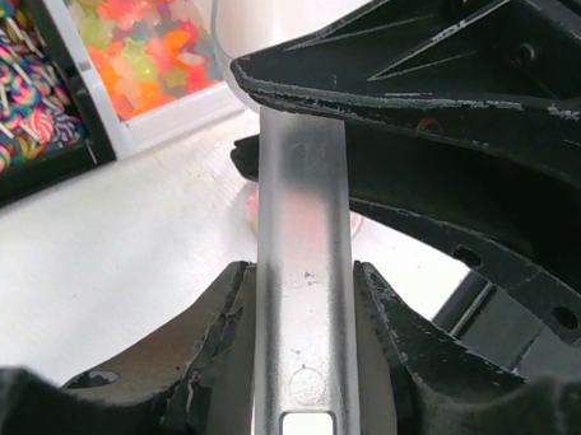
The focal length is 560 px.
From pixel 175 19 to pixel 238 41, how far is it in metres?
0.30

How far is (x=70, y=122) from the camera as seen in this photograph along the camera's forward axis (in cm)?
42.1

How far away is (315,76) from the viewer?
0.490 feet

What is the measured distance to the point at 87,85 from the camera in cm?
37.0

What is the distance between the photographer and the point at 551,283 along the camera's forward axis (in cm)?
16.1

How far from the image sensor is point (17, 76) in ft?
1.38

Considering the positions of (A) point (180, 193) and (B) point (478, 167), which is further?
(A) point (180, 193)

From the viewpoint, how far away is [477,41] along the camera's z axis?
0.509 ft

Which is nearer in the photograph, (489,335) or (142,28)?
(142,28)

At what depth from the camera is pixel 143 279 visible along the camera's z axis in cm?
44.3

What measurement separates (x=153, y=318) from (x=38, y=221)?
11.4 centimetres

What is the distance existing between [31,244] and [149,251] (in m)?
0.09

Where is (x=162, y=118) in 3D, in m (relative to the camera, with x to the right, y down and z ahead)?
(-0.095, -0.074, 0.417)

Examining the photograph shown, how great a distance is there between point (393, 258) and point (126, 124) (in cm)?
25.2

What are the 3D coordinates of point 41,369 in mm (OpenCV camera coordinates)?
(-185, 113, 420)

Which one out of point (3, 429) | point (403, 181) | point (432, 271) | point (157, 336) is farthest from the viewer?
point (432, 271)

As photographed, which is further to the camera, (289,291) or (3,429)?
(289,291)

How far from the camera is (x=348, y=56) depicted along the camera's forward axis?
155mm

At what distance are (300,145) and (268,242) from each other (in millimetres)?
30

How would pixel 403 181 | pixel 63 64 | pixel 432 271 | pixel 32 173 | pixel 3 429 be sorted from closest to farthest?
pixel 3 429 < pixel 403 181 < pixel 63 64 < pixel 32 173 < pixel 432 271

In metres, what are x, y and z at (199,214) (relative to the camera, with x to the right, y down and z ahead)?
(-0.074, -0.003, 0.459)

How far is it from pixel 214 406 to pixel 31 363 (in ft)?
1.27

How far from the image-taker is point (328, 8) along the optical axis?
17.0cm
